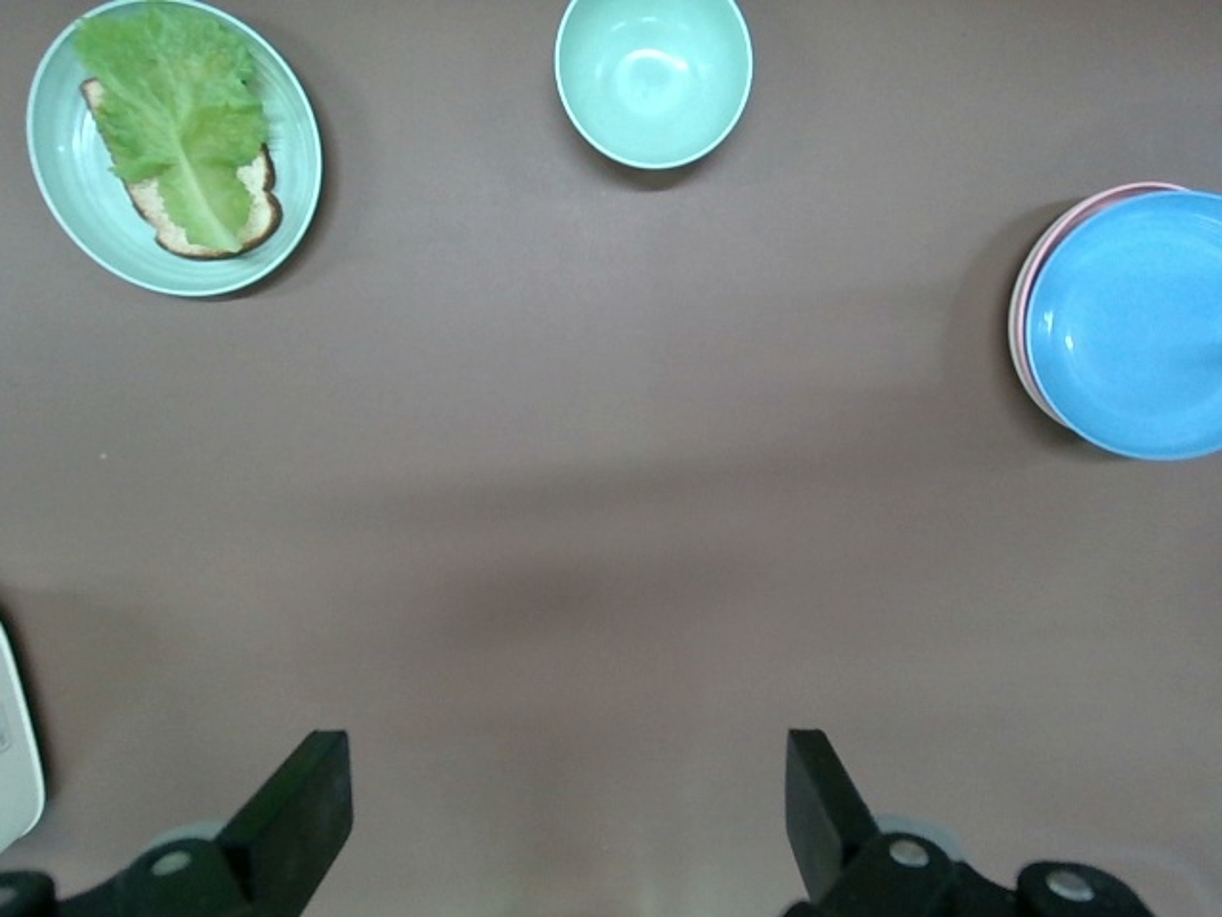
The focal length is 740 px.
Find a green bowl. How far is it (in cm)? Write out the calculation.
Position in the image: (652, 71)
Opposite edges: (558, 85), (749, 85)
Size in the image = 749 - 558 = 191 px
True size ≈ 13.1 cm
Distance from the camera = focal length · true size / size in the image = 740 · 13.1 / 191 = 50.8 cm
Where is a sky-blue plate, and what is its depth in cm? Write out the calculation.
Position in the image: (1127, 297)
Opposite edges: (1123, 203), (1123, 453)
Size in the image = 453 - 203 = 250 px
True size ≈ 19.2 cm
Distance from the camera = focal length · true size / size in the image = 740 · 19.2 / 250 = 56.8 cm
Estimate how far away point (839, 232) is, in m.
0.573
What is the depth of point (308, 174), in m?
0.536
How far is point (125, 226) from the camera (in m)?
0.536
